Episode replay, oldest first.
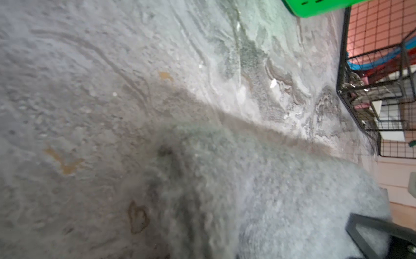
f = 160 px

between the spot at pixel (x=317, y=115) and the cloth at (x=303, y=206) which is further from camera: spot at pixel (x=317, y=115)
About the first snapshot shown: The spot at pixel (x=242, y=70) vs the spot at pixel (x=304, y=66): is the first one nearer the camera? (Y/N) Y.
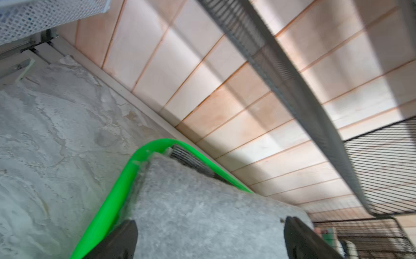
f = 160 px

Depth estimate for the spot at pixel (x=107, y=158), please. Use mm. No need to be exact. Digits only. 266
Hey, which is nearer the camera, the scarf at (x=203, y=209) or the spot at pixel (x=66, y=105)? scarf at (x=203, y=209)
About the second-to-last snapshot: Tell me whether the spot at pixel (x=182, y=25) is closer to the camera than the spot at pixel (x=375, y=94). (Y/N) Y.
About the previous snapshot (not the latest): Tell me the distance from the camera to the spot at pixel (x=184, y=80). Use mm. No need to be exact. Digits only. 103
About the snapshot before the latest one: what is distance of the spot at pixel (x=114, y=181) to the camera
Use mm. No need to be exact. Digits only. 81
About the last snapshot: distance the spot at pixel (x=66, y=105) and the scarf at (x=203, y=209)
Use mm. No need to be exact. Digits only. 256
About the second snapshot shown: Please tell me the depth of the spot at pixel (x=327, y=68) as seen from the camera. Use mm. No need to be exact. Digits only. 238
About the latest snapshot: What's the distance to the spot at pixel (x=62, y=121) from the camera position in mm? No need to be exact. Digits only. 247
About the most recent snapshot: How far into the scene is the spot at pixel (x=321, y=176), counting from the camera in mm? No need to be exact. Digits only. 389
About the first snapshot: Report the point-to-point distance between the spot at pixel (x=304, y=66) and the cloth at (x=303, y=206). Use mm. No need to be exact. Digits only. 158
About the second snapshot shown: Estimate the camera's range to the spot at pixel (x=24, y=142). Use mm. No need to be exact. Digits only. 213
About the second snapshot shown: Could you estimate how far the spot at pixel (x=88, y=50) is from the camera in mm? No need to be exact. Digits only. 318
